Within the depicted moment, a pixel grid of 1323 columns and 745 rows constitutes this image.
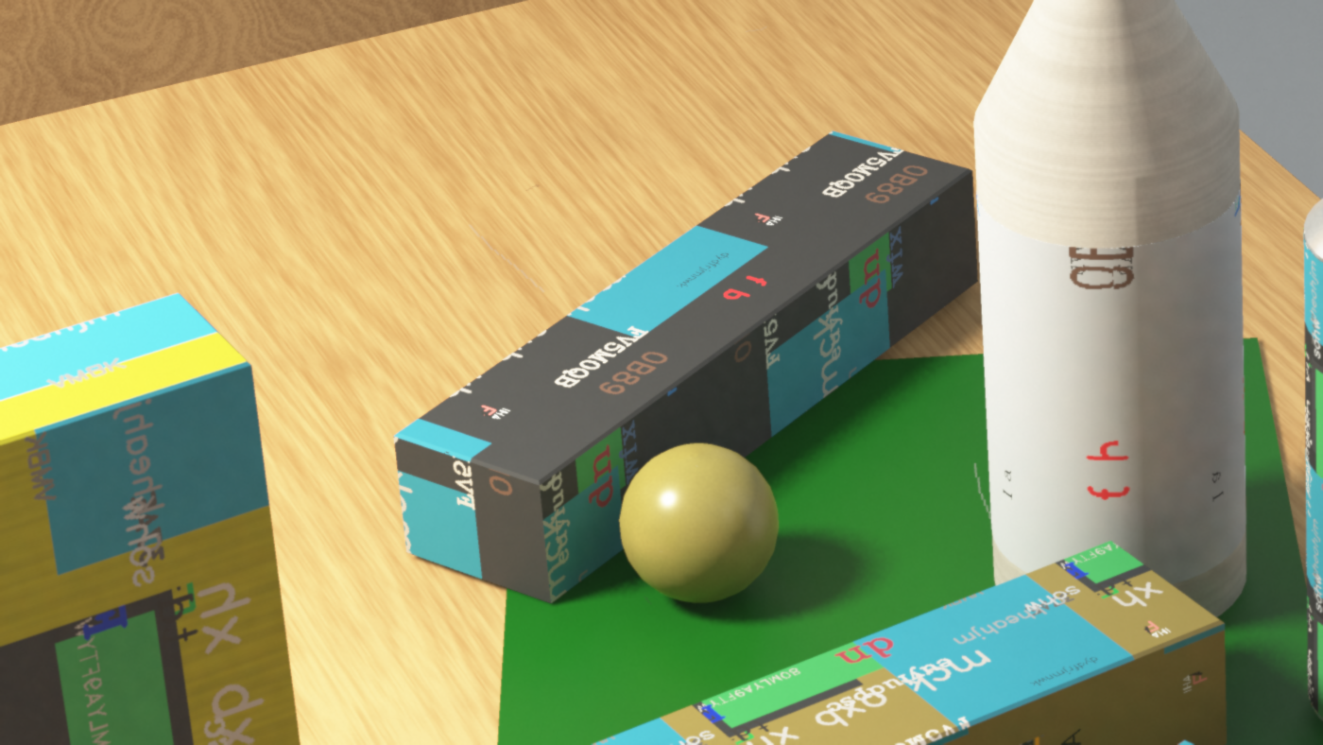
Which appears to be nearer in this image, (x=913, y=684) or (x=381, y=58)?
(x=913, y=684)

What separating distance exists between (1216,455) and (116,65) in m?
0.515

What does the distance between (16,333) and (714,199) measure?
20.5 cm

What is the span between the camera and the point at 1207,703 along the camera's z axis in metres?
1.191

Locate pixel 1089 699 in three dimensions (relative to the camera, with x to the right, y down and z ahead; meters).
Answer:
(0.099, 0.076, 1.170)

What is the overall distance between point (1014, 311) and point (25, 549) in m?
0.276

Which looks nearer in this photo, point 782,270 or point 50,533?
point 50,533

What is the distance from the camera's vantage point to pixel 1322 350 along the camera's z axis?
3.765 feet

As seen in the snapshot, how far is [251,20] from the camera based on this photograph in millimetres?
1632

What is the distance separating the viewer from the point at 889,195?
1.375 m

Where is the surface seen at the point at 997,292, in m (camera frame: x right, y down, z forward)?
(0.081, -0.019, 1.212)

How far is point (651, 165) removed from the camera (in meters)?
1.482

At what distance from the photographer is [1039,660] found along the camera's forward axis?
1173 millimetres

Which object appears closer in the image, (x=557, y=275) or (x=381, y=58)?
(x=557, y=275)

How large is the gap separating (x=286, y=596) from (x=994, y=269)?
0.210 meters

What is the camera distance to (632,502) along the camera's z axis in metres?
1.257

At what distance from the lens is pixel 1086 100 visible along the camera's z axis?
117.7cm

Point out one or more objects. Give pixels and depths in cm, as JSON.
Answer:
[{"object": "box", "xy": [685, 359], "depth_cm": 130.5}]
